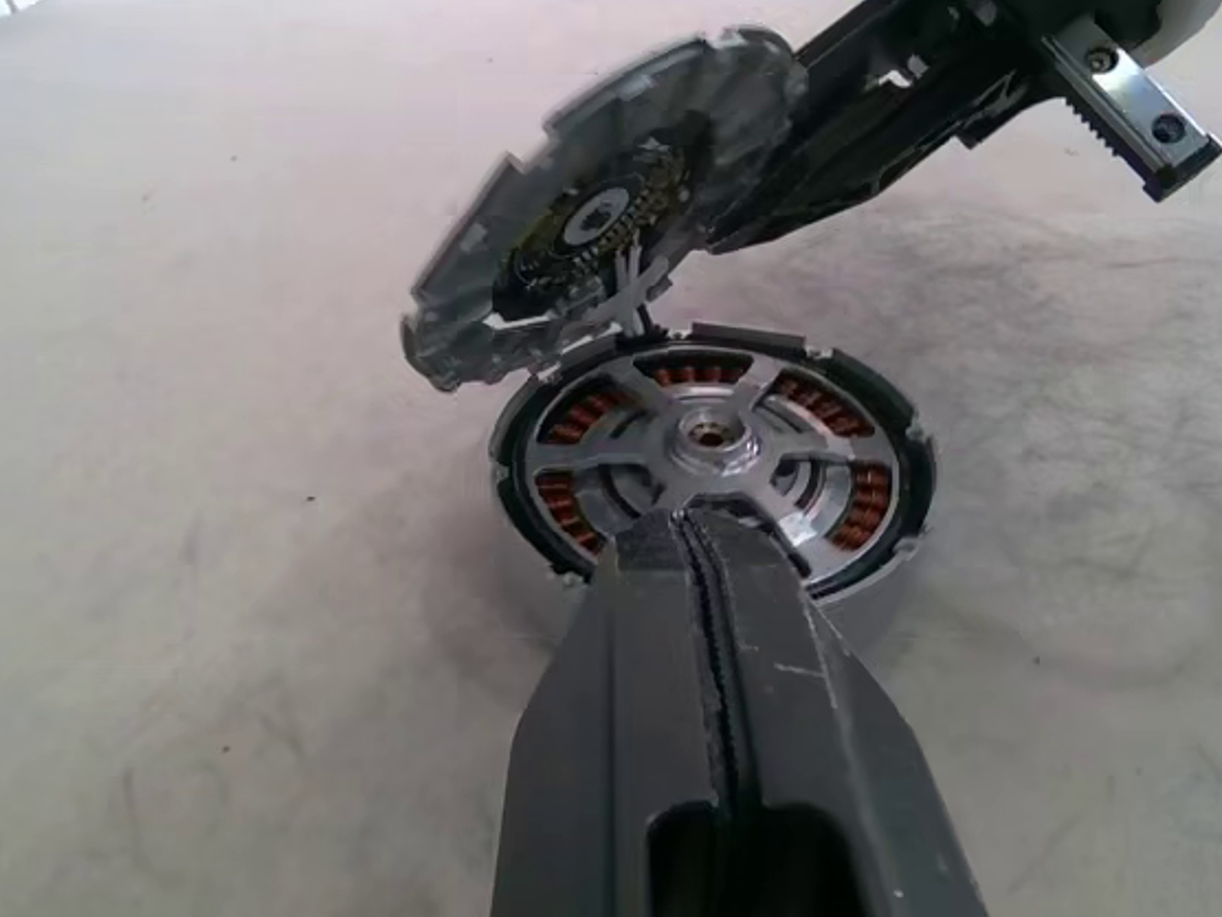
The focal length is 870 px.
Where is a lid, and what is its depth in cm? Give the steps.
Pixel: (576, 231)
Edges: (435, 386), (763, 30)
Span in the image = √((763 − 435)² + (386 − 30)²) = 484 px
True span ≈ 9.0 cm
Depth = focal length × true span / span in the image = 870 × 9.0 / 484 = 16.2 cm
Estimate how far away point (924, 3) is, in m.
0.191
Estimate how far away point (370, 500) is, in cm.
22.0
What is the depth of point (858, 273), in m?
0.287
